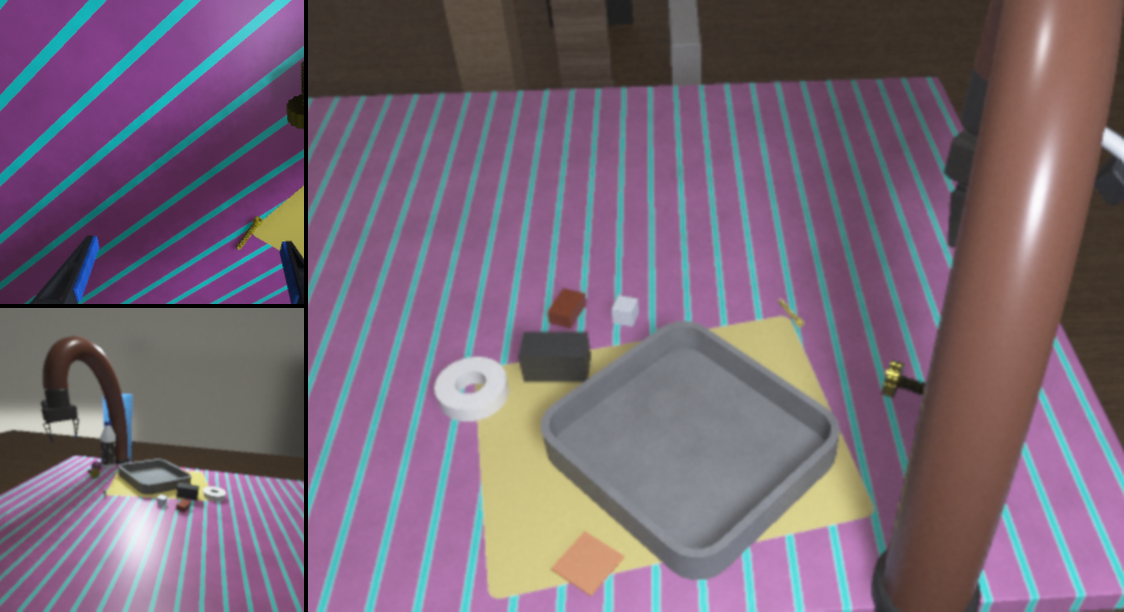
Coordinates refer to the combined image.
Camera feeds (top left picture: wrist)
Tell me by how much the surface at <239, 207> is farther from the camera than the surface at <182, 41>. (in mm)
83 mm
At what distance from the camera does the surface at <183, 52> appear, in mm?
252 mm
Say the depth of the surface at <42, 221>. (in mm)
346 mm
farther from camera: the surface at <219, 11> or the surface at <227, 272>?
the surface at <227, 272>
